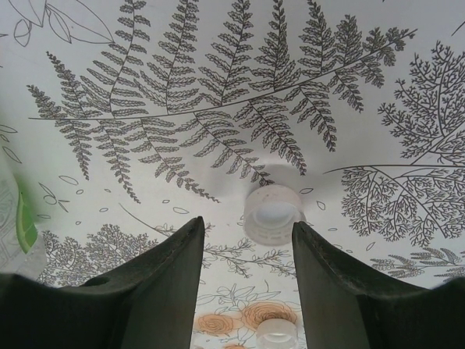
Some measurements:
(1) To help a person at the camera spot the white cap seen at [272, 213], should I tell them it's right or left of the green-labelled bottle seen at [19, 219]?
Solution: right
(2) If the image is cropped to the columns between its left edge and the green-labelled bottle seen at [19, 219]'s center, is the white cap seen at [272, 213]'s center inside the crop?
Solution: no
